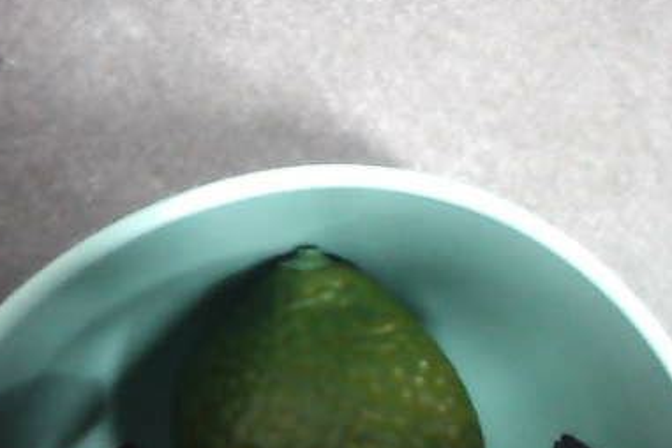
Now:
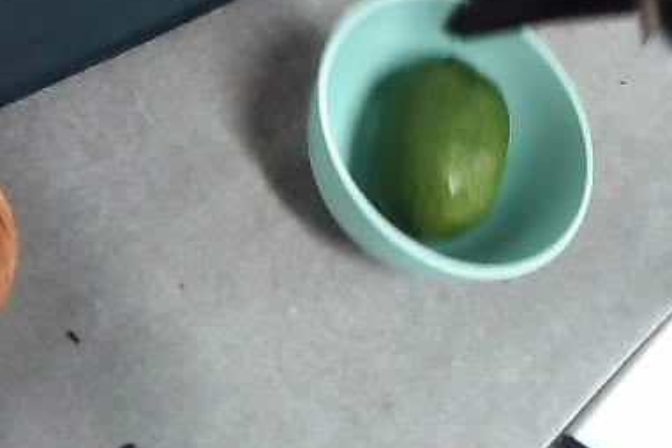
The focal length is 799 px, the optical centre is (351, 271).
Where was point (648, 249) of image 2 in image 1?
out of view
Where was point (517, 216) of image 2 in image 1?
out of view
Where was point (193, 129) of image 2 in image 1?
out of view
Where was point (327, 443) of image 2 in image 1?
out of view
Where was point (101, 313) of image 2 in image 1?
out of view
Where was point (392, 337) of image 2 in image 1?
out of view
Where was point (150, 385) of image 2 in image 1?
out of view
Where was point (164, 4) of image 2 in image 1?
out of view
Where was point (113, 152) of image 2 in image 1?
out of view
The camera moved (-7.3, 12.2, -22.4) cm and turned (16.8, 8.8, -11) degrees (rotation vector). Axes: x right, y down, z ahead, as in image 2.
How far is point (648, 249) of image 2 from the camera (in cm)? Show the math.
In image 1: out of view, so can't triangulate
Depth: about 41.3 cm
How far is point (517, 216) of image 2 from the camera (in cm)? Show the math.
In image 1: out of view, so can't triangulate
Depth: about 34.9 cm
